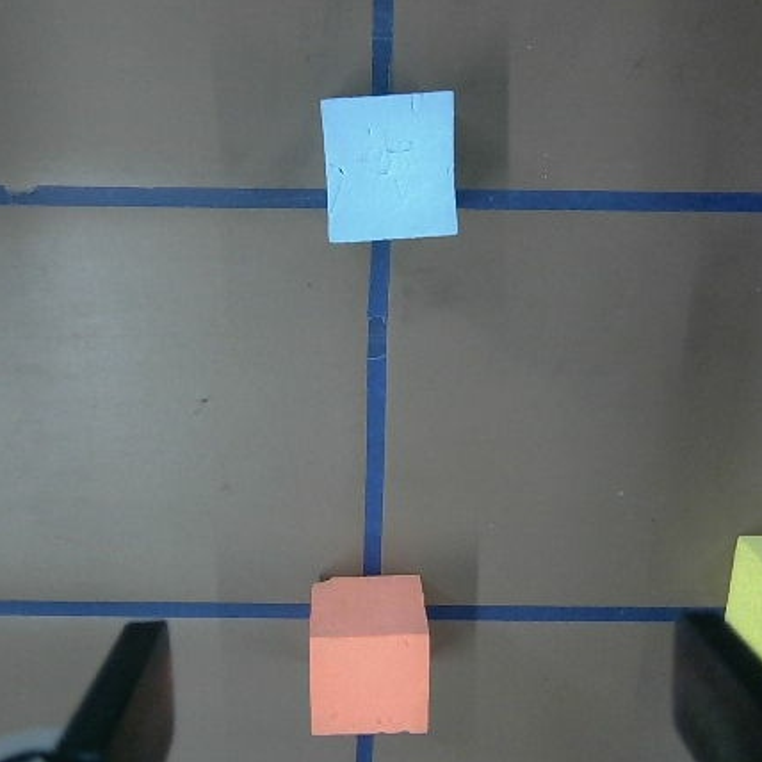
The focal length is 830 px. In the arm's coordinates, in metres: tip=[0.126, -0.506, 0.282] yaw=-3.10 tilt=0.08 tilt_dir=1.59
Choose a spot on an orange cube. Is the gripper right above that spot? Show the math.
Orange cube: pixel (371, 648)
Going straight down, the gripper lands at: (380, 343)
Error right in the picture ≈ -0.009 m
Error up in the picture ≈ -0.148 m
Picture right, in the arm's axes = (cos(yaw), sin(yaw)) = (cos(-3.10), sin(-3.10)) = (-0.999, -0.042)
Picture up, in the arm's axes = (-sin(yaw), cos(yaw)) = (0.042, -0.999)
Move = error right · picture right + error up · picture up = -0.009 · (-0.999, -0.042) + (-0.148) · (0.042, -0.999) = (0.003, 0.148) m
Target = tip + move = (0.126, -0.506) + (0.003, 0.148) = (0.129, -0.358) m
Distance to move = √(0.003² + 0.148²) = 0.148 m
Lined up (within 0.02 m)? 0.148 ≥ 0.02, so no
